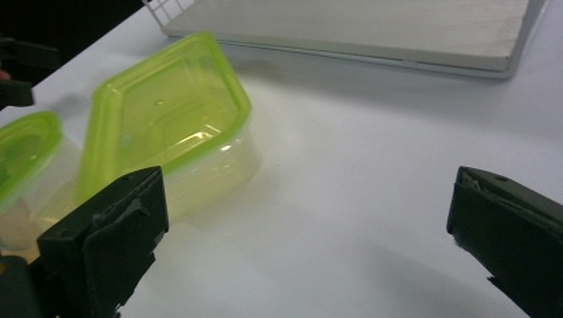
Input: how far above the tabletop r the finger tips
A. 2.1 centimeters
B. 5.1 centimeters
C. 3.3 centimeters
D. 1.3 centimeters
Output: B
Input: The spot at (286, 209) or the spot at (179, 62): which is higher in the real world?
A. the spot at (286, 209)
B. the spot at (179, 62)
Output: B
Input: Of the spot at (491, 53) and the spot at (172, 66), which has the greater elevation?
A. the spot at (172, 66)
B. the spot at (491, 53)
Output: A
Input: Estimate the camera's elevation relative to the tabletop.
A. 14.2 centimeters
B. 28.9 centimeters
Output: A
